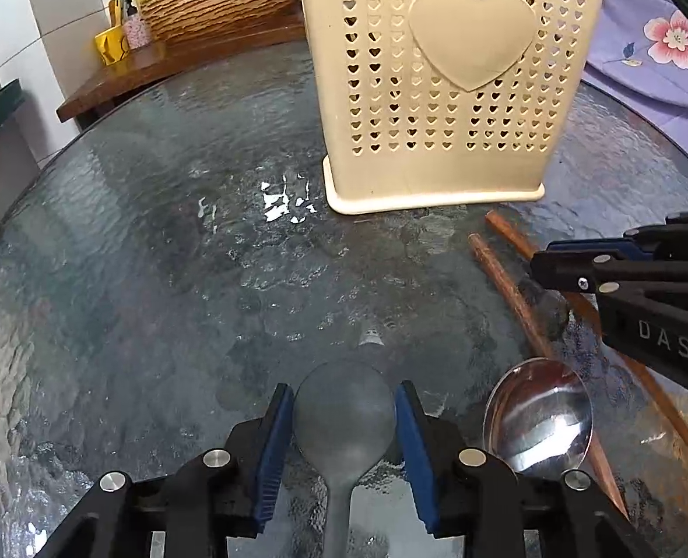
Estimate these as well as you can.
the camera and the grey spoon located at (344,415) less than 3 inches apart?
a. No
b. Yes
a. No
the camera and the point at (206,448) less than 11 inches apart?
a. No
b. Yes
b. Yes
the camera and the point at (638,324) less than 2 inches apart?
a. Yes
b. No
b. No
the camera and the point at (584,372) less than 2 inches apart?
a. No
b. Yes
a. No
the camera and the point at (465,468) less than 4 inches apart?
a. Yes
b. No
a. Yes
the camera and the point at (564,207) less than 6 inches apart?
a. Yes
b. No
b. No
